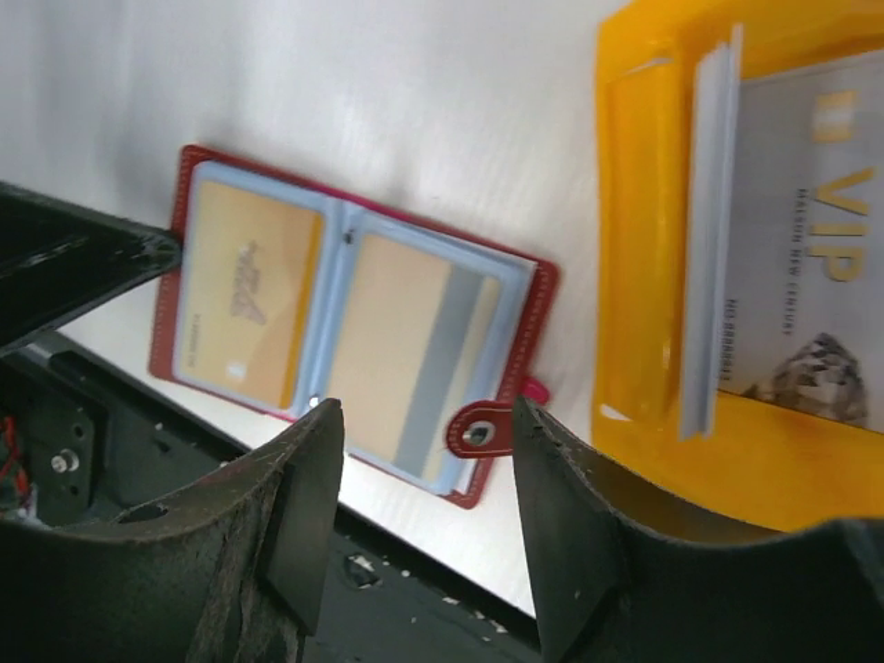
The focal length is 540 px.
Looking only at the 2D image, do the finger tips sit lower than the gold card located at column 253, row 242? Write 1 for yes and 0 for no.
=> 1.
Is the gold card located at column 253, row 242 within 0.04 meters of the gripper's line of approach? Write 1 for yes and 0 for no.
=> 0
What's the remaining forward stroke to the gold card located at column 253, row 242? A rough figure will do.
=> Approx. 9 centimeters.
